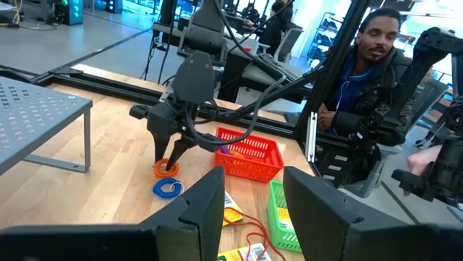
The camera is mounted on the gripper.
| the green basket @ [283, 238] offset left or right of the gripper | Right 7 centimetres. |
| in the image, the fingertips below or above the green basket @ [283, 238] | Above. |
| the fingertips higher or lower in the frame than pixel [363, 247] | Higher. |
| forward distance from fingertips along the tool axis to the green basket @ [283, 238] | 19 centimetres. |
